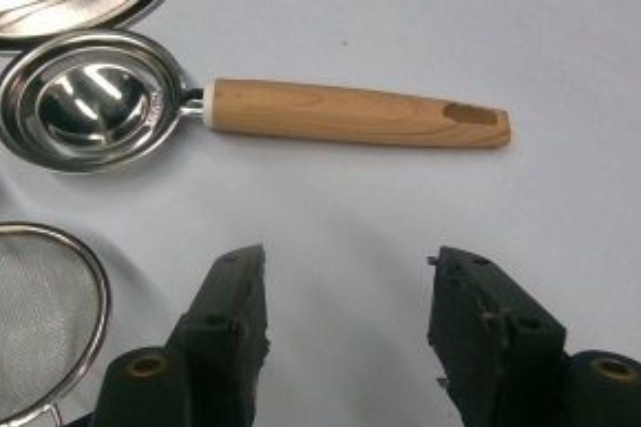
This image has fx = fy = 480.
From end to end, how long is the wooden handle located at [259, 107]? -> Roughly 11.9 cm.
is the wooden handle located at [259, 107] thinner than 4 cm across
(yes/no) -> Yes
